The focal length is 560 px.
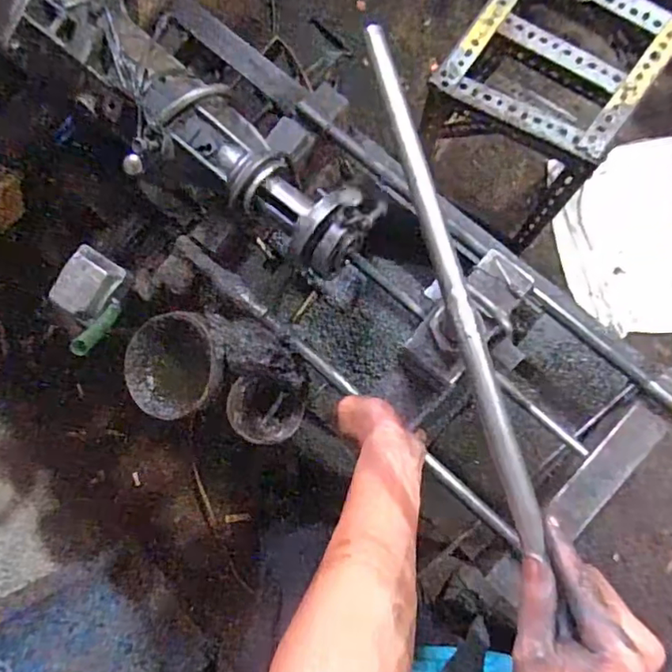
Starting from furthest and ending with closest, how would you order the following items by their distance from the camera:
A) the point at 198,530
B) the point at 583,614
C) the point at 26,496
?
1. the point at 198,530
2. the point at 26,496
3. the point at 583,614

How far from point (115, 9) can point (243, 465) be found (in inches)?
40.39

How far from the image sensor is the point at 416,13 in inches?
54.46

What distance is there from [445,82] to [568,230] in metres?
0.627

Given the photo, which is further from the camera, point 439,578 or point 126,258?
point 126,258

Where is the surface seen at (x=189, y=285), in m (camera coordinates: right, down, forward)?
(-0.172, -0.060, 0.661)

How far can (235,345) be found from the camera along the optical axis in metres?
0.640

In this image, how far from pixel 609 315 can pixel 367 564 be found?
102.9 cm

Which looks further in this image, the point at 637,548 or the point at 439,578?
the point at 637,548

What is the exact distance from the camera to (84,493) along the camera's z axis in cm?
134.4

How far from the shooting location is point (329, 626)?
36.6 cm

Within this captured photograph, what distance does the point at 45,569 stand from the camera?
1.087m

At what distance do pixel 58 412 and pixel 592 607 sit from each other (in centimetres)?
133.1

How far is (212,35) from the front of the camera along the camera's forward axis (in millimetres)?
793

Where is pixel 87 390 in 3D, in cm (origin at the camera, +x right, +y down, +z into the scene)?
(-62.7, 13.9, 142.4)

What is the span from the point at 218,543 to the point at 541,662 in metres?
1.135

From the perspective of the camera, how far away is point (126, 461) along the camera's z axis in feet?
4.698

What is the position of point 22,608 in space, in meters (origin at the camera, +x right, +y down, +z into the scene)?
(-0.521, 0.453, 0.939)

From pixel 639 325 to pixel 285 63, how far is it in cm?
94.0

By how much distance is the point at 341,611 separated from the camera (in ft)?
1.230

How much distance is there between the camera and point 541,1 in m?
1.152

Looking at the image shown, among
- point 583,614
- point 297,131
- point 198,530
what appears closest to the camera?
point 583,614

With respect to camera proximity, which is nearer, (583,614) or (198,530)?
(583,614)
